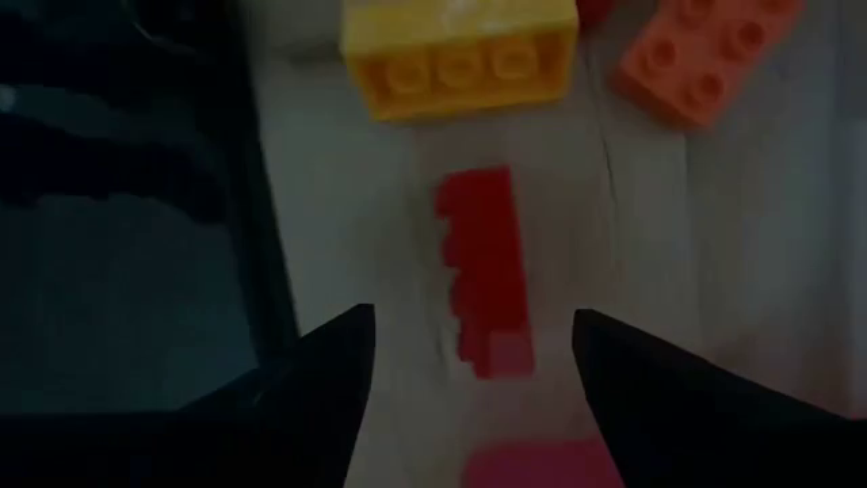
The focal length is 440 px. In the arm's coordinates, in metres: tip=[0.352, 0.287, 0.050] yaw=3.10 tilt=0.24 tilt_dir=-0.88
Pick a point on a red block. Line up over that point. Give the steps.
Red block: at (474, 198)
Where the gripper would land: (486, 295)
Error right in the image ≈ -0.004 m
Error up in the image ≈ 0.029 m
Image right, in the arm's axes = (cos(yaw), sin(yaw)) = (cos(3.10), sin(3.10)) = (-0.999, 0.042)
Image up, in the arm's axes = (-sin(yaw), cos(yaw)) = (-0.042, -0.999)
Move = error right × image right + error up × image up = -0.004 × (-0.999, 0.042) + 0.029 × (-0.042, -0.999) = (0.003, -0.029) m
Target = tip + move = (0.352, 0.287) + (0.003, -0.029) = (0.355, 0.258) m
Distance to move = √(0.003² + (-0.029)²) = 0.029 m
Already lined up (within 0.02 m)? 0.029 ≥ 0.02, so no
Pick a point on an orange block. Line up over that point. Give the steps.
Orange block: at (706, 39)
Where the gripper would land: (486, 295)
Error right in the image ≈ 0.059 m
Error up in the image ≈ 0.074 m
Image right, in the arm's axes = (cos(yaw), sin(yaw)) = (cos(3.10), sin(3.10)) = (-0.999, 0.042)
Image up, in the arm's axes = (-sin(yaw), cos(yaw)) = (-0.042, -0.999)
Move = error right × image right + error up × image up = 0.059 × (-0.999, 0.042) + 0.074 × (-0.042, -0.999) = (-0.062, -0.071) m
Target = tip + move = (0.352, 0.287) + (-0.062, -0.071) = (0.290, 0.216) m
Distance to move = √((-0.062)² + (-0.071)²) = 0.094 m
Already lined up (within 0.02 m)? 0.094 ≥ 0.02, so no
